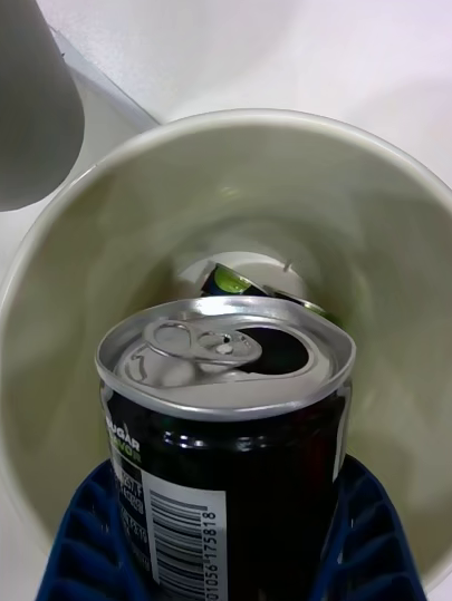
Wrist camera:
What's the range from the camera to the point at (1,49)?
~22.6 centimetres

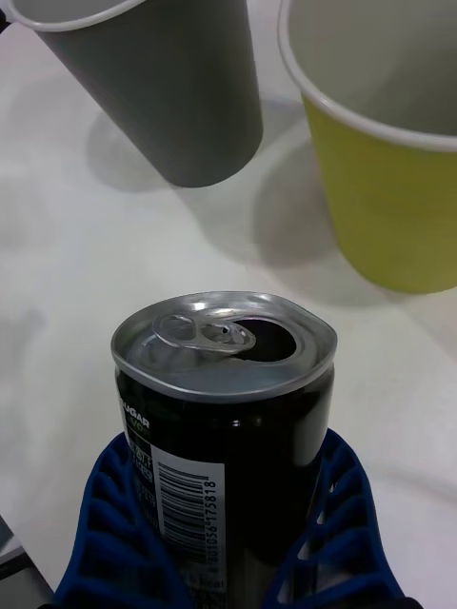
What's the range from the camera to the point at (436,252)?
~26.4 centimetres

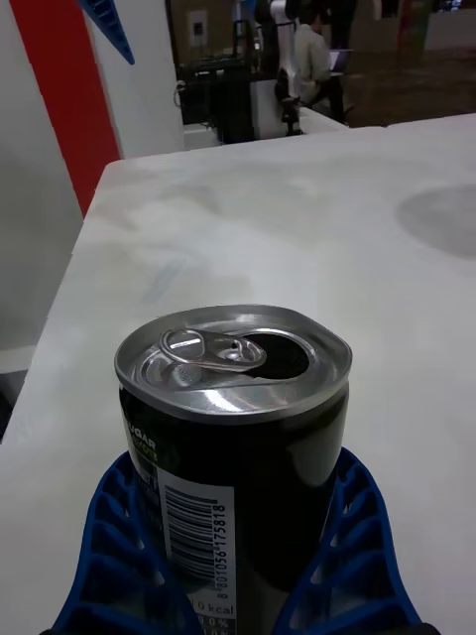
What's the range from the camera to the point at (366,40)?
~412.3 centimetres

